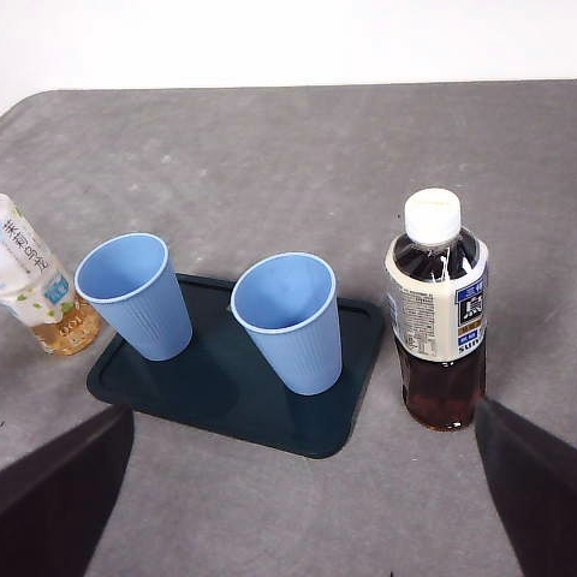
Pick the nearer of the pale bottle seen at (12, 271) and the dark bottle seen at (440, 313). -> The dark bottle, I think.
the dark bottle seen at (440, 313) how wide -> That'd be about 0.058 m.
